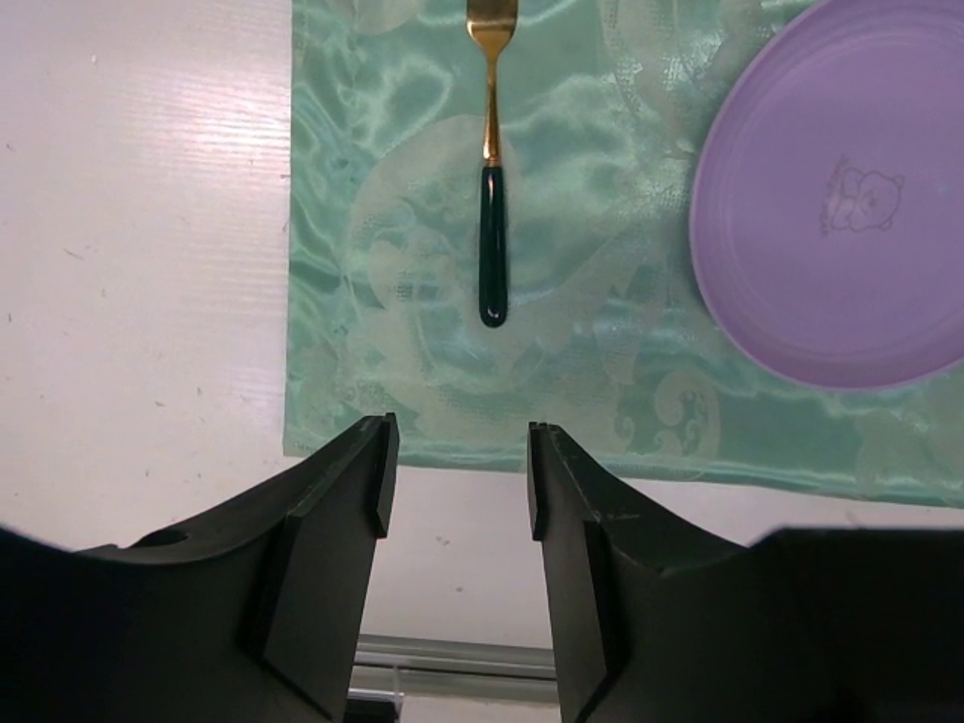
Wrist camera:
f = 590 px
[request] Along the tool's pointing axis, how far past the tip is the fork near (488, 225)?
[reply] 16.7 cm along the approach axis.
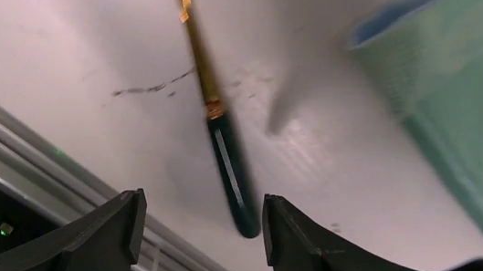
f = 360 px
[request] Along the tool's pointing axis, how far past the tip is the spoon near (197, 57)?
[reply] 3.7 cm along the approach axis.
